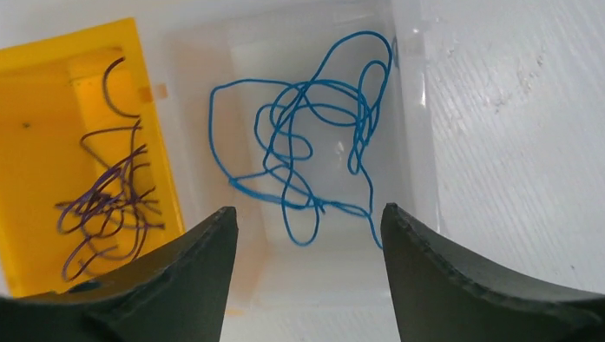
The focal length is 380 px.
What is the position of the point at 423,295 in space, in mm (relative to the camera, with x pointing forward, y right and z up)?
(95, 31, -32)

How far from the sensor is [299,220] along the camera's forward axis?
25.5 centimetres

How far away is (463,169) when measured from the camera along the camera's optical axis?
0.746 ft

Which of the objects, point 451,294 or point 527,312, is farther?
point 451,294

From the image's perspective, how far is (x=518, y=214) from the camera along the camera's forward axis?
0.744 ft

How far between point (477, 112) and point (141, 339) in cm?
21.1

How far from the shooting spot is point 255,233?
0.802 feet

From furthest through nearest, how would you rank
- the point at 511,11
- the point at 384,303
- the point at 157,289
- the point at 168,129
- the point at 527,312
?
the point at 384,303 → the point at 511,11 → the point at 168,129 → the point at 157,289 → the point at 527,312

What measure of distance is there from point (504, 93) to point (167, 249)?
0.20m

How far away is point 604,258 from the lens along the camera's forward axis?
0.729 feet

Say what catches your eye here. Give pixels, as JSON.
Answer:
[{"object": "dark cables", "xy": [108, 203]}, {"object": "clear bin", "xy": [417, 130]}]

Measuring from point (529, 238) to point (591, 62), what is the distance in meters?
0.11

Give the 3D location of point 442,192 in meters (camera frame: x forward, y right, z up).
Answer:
(0.233, 0.087, -0.013)

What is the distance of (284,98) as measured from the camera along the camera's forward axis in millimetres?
238

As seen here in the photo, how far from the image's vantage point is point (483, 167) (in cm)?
22.5

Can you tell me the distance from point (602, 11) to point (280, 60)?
0.594ft

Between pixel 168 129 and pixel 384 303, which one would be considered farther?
pixel 384 303

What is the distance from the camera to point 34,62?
0.603 feet
